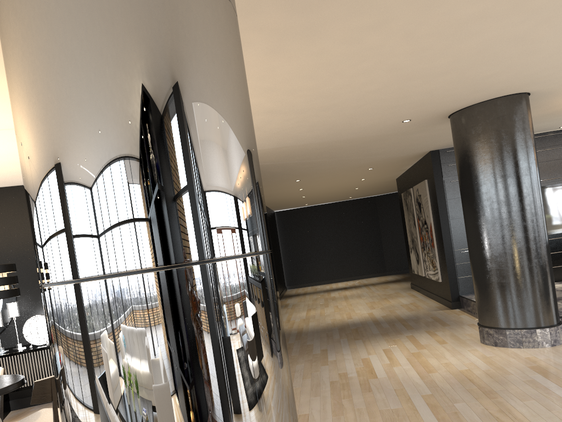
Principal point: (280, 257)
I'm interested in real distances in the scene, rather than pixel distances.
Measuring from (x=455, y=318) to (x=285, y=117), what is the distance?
14.6 ft

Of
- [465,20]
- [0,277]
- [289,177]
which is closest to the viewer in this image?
[465,20]

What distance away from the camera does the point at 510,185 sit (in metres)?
5.23

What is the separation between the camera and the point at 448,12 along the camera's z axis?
2910 mm

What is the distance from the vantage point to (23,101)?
96 cm

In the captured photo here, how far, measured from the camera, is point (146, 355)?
883 mm

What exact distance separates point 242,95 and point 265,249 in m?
0.36

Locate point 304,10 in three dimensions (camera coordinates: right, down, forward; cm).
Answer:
(13, -133, 262)

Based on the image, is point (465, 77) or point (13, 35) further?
point (465, 77)

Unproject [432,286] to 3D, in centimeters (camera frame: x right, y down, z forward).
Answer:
(301, 58, 961)

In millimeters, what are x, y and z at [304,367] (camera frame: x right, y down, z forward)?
(284, 1340, 5890)

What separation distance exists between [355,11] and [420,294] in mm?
8743

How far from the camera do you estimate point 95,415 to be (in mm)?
920

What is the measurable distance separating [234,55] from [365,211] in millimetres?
15703

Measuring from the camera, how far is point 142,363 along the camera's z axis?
0.88 metres

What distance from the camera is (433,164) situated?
825 cm

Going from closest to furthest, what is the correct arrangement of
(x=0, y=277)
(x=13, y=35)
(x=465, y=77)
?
(x=13, y=35), (x=0, y=277), (x=465, y=77)

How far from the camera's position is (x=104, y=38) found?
0.87 metres

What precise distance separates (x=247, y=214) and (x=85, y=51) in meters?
0.43

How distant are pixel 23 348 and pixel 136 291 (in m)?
5.60

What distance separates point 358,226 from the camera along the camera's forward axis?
16.5 metres

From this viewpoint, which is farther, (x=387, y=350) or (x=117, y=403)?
(x=387, y=350)

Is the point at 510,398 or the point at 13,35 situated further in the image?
the point at 510,398
